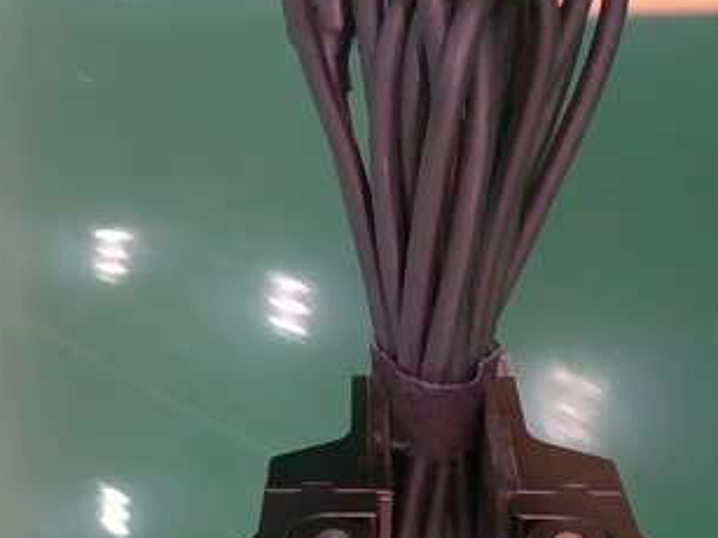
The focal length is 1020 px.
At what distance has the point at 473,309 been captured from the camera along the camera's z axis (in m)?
0.15

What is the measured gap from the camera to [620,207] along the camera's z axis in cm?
50.5

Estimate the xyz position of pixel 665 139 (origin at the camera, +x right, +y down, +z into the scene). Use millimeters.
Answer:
(143, -60, 481)

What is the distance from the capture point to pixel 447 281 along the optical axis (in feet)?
0.47

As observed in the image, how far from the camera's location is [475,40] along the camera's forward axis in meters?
0.13

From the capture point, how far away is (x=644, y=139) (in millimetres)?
489

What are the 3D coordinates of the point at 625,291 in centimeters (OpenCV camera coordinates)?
(13.4, 1.2, 50.9)

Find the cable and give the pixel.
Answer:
(450, 125)

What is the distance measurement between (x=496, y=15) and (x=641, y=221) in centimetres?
38.1

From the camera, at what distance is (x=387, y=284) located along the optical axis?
150 millimetres

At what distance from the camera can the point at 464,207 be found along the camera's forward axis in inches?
5.53

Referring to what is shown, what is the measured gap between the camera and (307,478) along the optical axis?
0.457 feet
